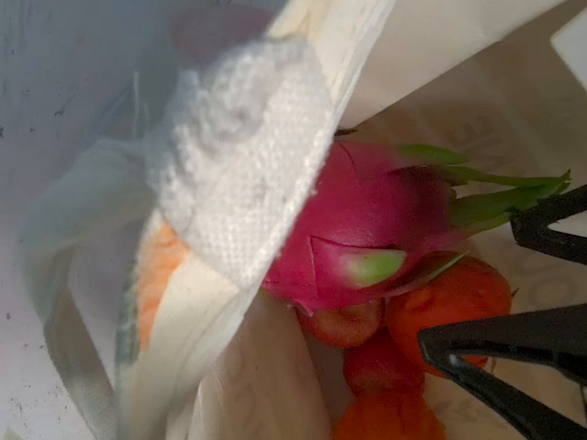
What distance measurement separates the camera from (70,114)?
0.294 metres

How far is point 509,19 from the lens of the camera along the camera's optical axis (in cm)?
15.0

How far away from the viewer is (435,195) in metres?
0.194

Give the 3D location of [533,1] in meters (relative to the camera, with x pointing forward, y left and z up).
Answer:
(0.140, -0.070, 0.061)

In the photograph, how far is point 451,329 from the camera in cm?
17.9

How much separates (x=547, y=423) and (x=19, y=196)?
0.300 m

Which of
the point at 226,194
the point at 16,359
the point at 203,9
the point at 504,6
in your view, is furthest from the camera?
the point at 203,9

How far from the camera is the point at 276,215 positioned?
0.071 m

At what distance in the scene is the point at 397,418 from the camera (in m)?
0.264

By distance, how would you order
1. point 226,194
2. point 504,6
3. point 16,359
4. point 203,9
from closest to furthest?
point 226,194, point 504,6, point 16,359, point 203,9

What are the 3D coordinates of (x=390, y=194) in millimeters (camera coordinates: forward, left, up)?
(188, -38, 9)

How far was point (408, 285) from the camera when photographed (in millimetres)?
200

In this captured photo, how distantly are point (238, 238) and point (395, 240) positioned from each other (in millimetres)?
128

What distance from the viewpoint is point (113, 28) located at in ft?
1.056

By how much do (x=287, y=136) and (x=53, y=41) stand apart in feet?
1.019

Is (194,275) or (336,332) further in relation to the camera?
(336,332)

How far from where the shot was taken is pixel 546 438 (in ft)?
0.566

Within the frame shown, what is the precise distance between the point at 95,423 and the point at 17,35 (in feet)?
0.834

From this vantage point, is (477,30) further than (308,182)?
Yes

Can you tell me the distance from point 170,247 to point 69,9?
32.6 cm

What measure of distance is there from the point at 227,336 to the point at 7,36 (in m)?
0.314

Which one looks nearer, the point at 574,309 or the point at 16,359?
the point at 574,309

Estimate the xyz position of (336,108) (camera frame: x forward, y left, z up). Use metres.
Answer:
(0.076, -0.007, 0.018)
